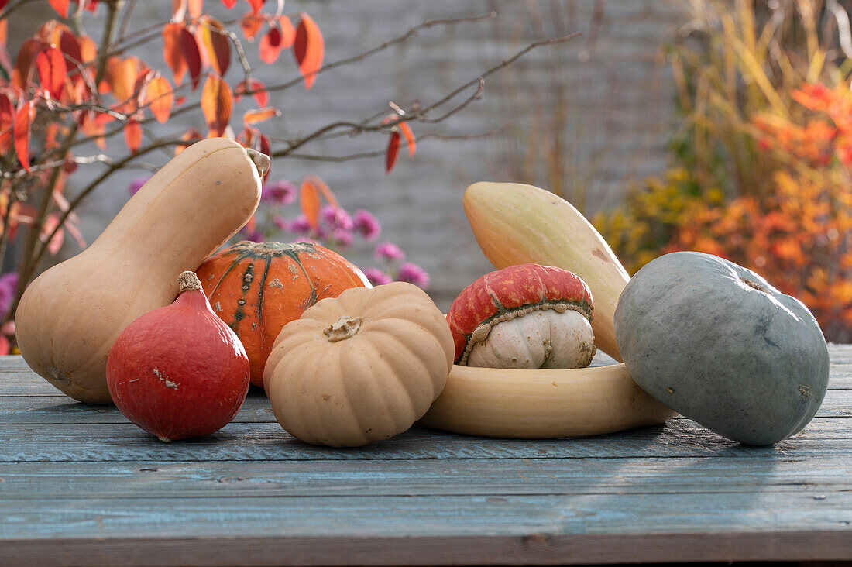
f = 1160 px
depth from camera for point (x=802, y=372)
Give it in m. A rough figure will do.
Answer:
roughly 0.94 m
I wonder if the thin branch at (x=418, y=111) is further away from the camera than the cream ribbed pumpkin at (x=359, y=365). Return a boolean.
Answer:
true
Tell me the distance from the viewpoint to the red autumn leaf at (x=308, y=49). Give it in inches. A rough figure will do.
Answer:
roughly 53 in
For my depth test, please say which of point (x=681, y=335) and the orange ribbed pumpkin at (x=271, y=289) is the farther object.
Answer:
the orange ribbed pumpkin at (x=271, y=289)
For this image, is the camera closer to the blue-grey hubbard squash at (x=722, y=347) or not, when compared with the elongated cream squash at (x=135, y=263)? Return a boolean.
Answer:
true
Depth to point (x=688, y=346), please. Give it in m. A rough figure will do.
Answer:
roughly 0.95 m
